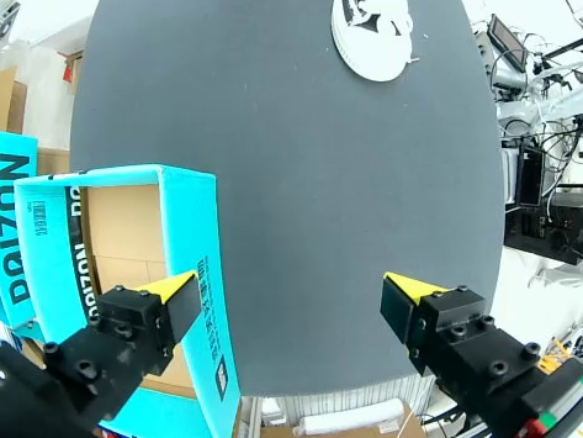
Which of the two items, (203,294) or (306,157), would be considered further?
(306,157)

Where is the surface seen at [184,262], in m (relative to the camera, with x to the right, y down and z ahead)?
(-0.086, 0.037, 0.197)

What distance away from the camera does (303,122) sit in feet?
0.99

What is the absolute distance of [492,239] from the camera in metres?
0.33

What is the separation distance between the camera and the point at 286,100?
0.972ft

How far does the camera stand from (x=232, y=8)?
10.75 inches

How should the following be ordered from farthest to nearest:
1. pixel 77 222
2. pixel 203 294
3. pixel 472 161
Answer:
1. pixel 472 161
2. pixel 77 222
3. pixel 203 294

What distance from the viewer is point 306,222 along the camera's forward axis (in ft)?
1.04

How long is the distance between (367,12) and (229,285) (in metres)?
0.38

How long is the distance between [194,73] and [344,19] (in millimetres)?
209

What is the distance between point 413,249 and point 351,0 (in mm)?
336

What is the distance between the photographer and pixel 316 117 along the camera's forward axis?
0.30 meters

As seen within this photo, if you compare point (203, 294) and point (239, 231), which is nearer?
point (203, 294)

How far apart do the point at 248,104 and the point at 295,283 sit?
0.764 feet

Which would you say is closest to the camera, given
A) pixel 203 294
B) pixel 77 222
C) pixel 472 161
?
pixel 203 294

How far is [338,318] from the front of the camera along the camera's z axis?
0.34m

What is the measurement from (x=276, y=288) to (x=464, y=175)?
0.31 m

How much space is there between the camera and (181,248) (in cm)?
19.3

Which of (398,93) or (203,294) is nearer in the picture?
(203,294)

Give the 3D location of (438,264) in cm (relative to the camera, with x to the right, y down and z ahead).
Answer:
(21.1, 7.2, 33.3)

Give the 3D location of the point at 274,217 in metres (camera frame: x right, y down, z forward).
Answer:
(-0.021, -0.001, 0.317)

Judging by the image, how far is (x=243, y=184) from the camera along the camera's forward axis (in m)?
0.31

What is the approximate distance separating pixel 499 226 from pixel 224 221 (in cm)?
42.5
